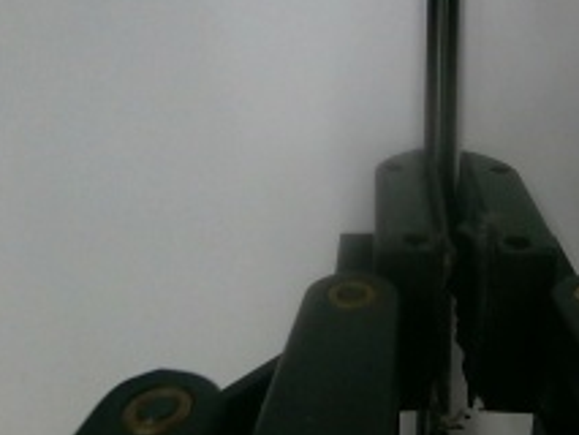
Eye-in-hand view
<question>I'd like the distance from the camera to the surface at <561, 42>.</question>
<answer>The depth is 10.2 cm.</answer>
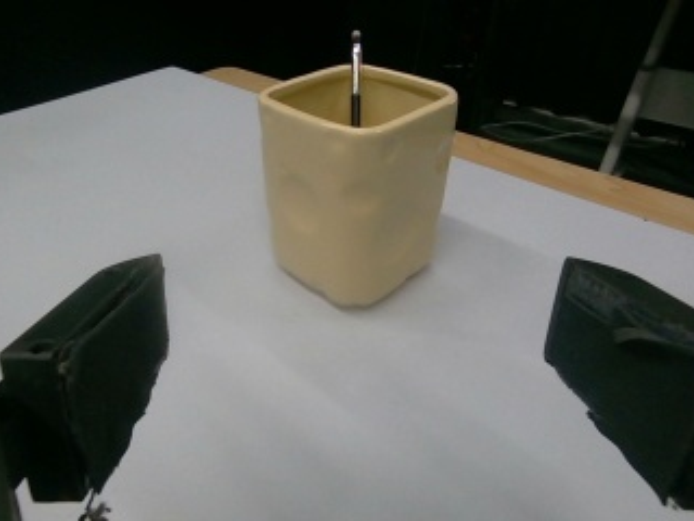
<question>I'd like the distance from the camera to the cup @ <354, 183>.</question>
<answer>The depth is 21.4 cm.</answer>
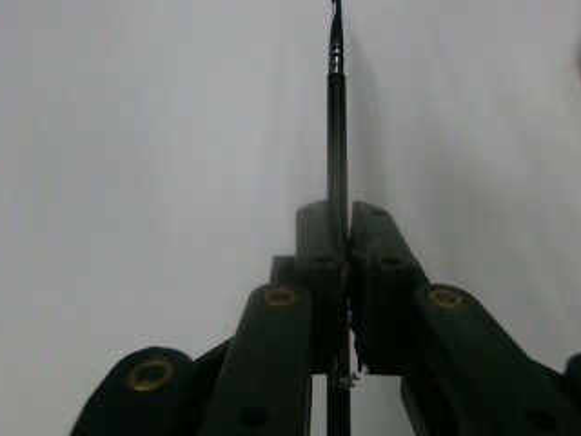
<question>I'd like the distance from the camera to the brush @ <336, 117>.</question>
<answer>The depth is 11.2 cm.</answer>
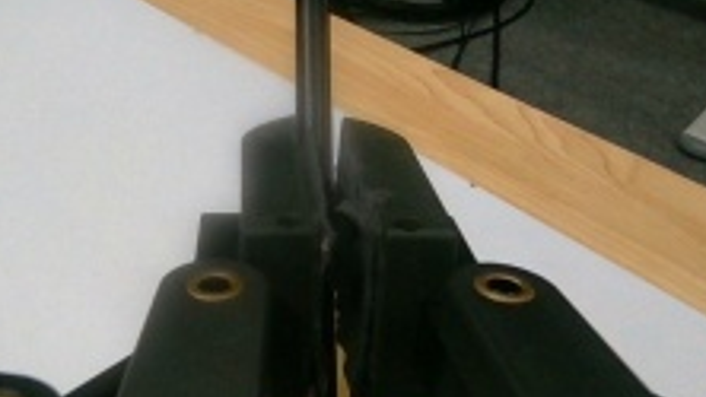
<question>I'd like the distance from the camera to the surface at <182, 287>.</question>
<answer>The depth is 7.3 cm.</answer>
